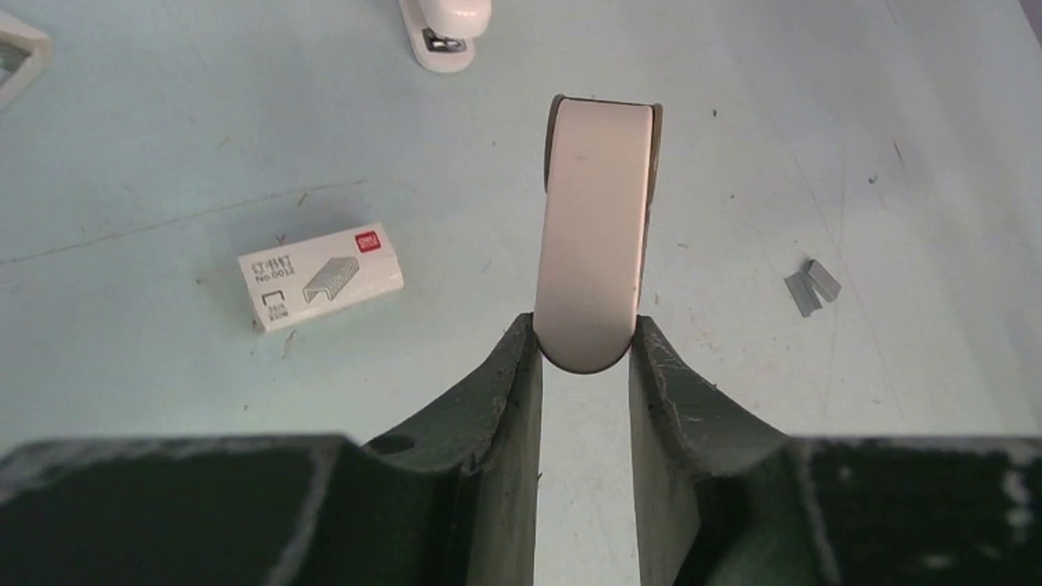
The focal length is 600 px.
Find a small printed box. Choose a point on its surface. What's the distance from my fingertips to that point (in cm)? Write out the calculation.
Where the fingertips would meet: pixel (586, 328), depth ≈ 14.9 cm
Small printed box: pixel (313, 276), depth ≈ 22.6 cm
Forward = object depth - fingertip depth = 22.6 - 14.9 = 7.7 cm
Right of the fingertips ≈ -10.4 cm
Down from the fingertips ≈ -1.0 cm
Total distance = sqrt(forward^2 + right^2 + down^2) = sqrt(7.7^2 + (-10.4)^2 + (-1.0)^2) = 13.0 cm
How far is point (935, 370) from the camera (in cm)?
40.7
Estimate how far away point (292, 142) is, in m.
0.255
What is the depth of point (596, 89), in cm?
33.9
